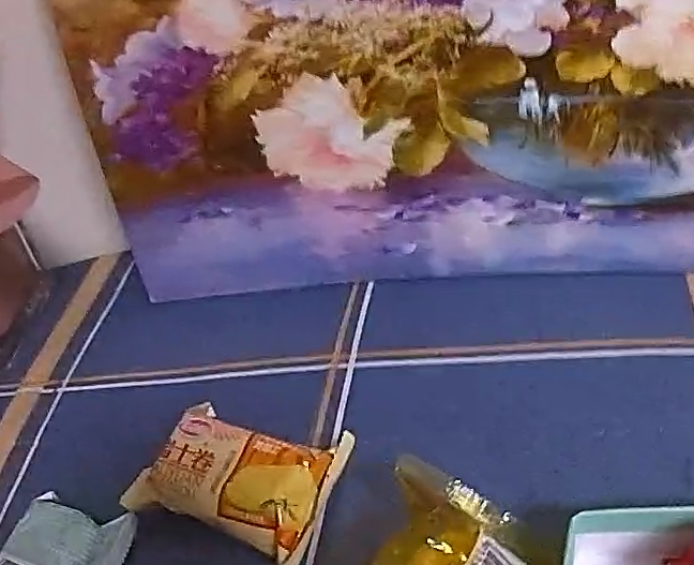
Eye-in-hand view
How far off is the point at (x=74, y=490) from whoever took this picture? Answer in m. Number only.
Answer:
0.335
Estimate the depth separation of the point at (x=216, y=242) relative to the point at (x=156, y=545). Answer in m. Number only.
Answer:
0.130
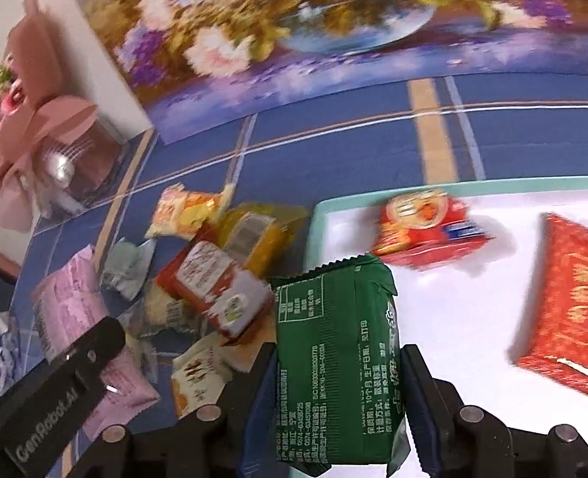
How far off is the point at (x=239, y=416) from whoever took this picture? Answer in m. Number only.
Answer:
0.075
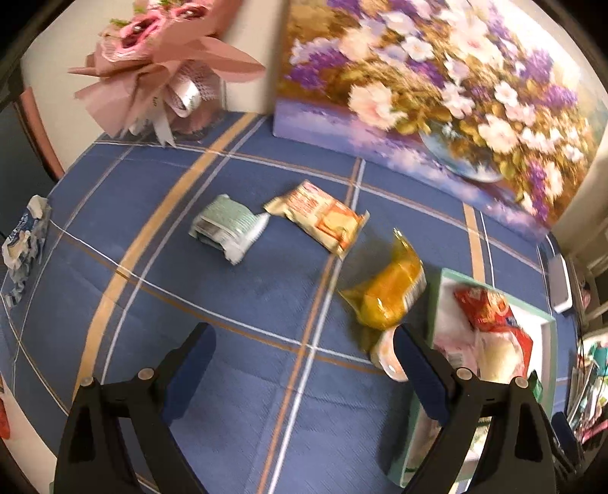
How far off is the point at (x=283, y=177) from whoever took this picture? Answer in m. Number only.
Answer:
0.308
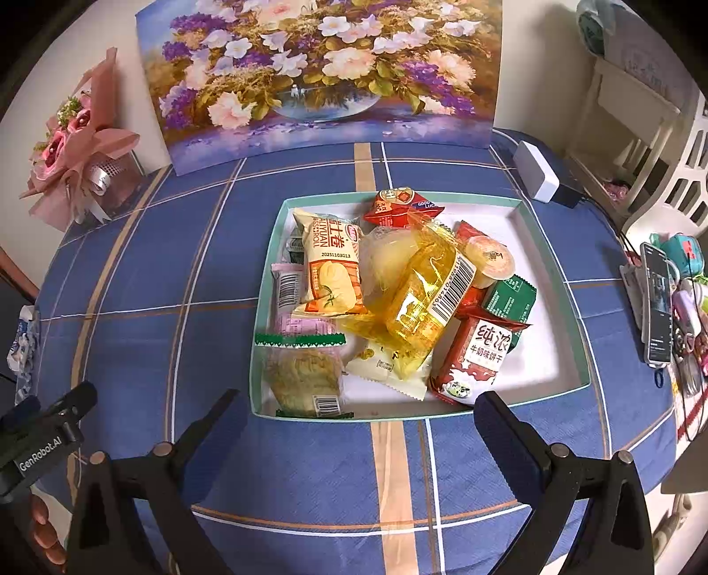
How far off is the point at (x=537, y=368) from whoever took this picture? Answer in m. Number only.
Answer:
0.212
